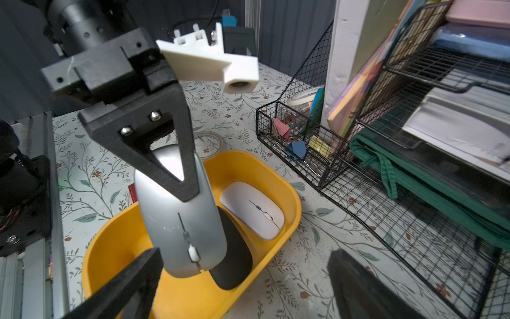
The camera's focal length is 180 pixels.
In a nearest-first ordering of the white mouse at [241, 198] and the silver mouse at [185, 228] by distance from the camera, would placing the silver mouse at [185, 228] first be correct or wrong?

Correct.

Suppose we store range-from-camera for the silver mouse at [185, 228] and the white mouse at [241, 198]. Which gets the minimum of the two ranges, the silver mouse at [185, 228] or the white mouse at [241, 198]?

The silver mouse.

